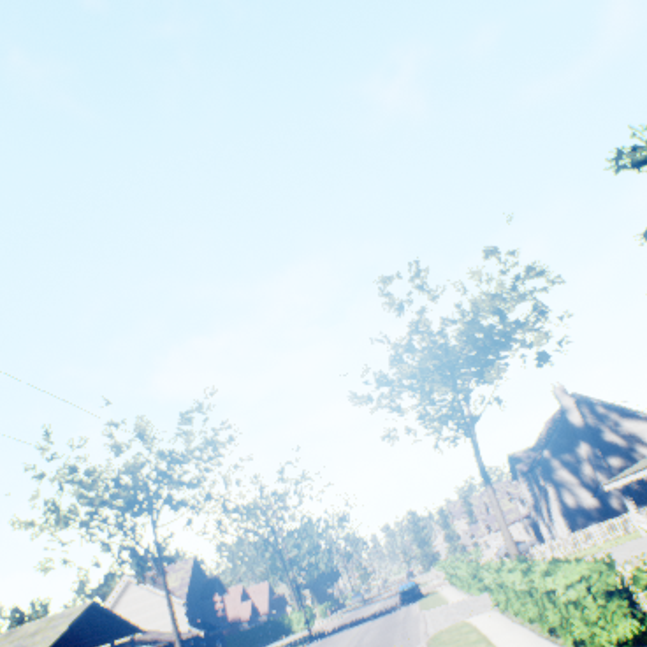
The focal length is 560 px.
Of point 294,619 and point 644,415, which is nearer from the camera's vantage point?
point 644,415

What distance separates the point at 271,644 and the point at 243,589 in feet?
58.3

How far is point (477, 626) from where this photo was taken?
19.8 meters

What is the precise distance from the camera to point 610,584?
10.5m

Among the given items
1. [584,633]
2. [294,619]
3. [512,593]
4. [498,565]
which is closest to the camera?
[584,633]

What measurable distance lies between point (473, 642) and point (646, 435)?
36012mm

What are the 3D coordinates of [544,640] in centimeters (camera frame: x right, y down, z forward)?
(565, 819, 1372)

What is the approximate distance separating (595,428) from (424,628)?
28.3 meters

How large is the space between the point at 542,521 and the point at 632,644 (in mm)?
46254

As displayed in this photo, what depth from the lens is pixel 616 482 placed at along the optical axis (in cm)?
3197

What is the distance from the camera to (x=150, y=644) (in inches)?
1756

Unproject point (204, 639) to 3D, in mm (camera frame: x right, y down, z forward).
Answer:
(-12414, 33389, 56243)

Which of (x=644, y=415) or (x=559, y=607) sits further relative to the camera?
(x=644, y=415)

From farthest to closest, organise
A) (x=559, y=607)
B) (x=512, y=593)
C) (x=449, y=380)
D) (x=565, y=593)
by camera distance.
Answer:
1. (x=449, y=380)
2. (x=512, y=593)
3. (x=559, y=607)
4. (x=565, y=593)

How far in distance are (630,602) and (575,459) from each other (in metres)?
38.4

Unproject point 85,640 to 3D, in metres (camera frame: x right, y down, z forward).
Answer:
(-12.87, 17.32, 29.01)

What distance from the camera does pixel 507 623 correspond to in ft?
59.9

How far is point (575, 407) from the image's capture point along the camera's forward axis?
47270 mm

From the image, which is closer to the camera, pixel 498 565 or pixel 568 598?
pixel 568 598

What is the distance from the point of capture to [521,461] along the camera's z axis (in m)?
51.9

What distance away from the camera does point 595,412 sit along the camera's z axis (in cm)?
4686

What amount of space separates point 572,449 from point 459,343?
13472mm

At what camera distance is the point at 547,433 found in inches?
1942
